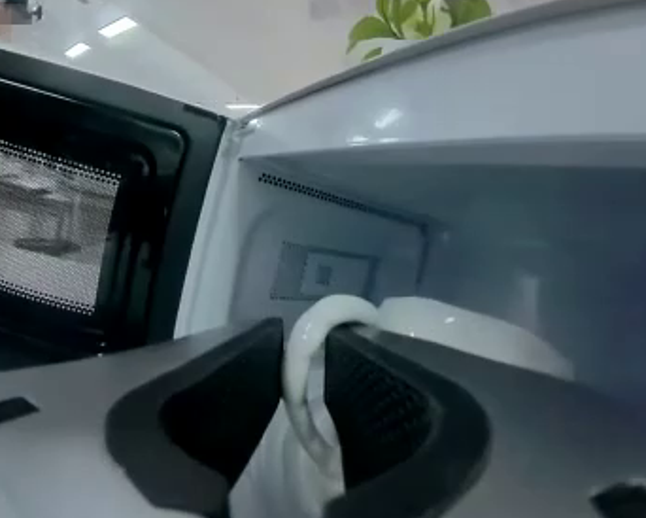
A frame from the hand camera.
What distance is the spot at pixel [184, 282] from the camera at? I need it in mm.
198 mm

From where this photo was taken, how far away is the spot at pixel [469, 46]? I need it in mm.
57 mm

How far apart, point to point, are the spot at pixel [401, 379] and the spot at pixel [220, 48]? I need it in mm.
3507 mm

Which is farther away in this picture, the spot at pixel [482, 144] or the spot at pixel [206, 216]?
The spot at pixel [206, 216]

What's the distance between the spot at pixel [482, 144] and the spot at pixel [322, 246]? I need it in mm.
220 mm

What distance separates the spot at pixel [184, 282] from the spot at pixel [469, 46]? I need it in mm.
212 mm

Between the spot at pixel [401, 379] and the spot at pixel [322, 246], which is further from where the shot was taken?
The spot at pixel [322, 246]

